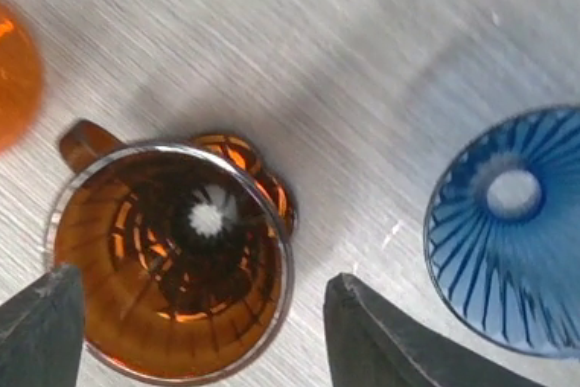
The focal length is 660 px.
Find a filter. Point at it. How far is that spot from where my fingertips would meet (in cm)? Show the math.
Where the fingertips would meet: pixel (202, 283), depth ≈ 14.9 cm
Filter: pixel (567, 221), depth ≈ 29.0 cm
Ahead = object depth - fingertip depth = 29.0 - 14.9 = 14.1 cm
Right of the fingertips ≈ 15.9 cm
Down from the fingertips ≈ -1.0 cm
Distance = sqrt(ahead^2 + right^2 + down^2) = sqrt(14.1^2 + 15.9^2 + (-1.0)^2) = 21.3 cm
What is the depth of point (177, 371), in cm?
27.7
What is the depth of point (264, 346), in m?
0.265
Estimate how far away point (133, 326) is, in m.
0.297
